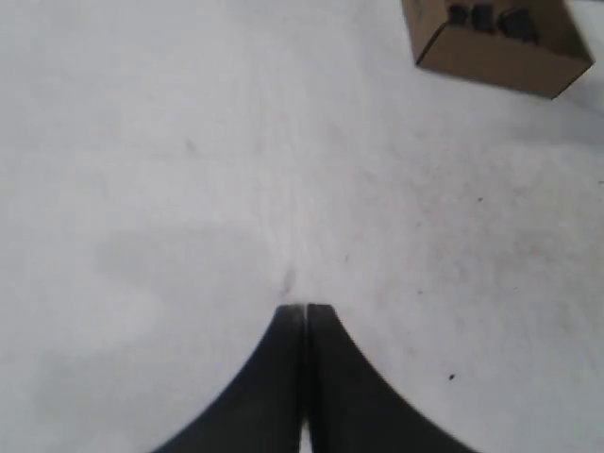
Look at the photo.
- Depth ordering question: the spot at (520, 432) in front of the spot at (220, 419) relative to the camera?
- No.
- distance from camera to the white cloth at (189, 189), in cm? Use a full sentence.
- The camera is separated from the white cloth at (189, 189) by 28.9 cm.
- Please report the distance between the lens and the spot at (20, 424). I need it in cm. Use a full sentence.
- The spot at (20, 424) appears at a camera distance of 20.5 cm.
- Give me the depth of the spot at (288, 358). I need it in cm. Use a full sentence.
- Judging by eye, the spot at (288, 358) is 8.8 cm from the camera.
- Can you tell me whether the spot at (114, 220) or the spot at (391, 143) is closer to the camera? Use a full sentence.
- In the comparison between the spot at (114, 220) and the spot at (391, 143), the closer to the camera is the spot at (114, 220).
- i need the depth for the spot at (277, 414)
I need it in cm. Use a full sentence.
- The image puts the spot at (277, 414) at a depth of 7.0 cm.
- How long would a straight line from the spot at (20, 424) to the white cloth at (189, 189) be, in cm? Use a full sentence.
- In the real scene, the spot at (20, 424) and the white cloth at (189, 189) are separated by 14.5 cm, point to point.
